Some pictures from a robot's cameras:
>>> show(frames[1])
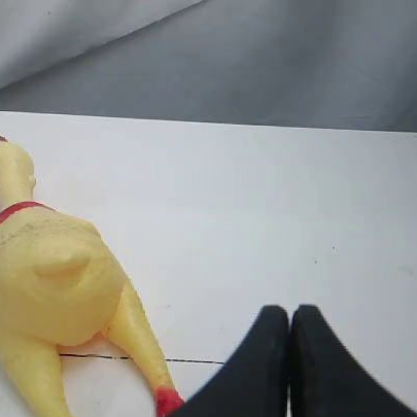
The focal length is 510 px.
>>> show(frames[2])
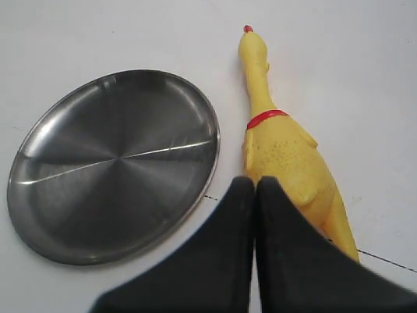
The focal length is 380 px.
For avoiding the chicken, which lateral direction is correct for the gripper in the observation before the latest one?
right
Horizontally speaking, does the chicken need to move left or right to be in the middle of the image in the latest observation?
left
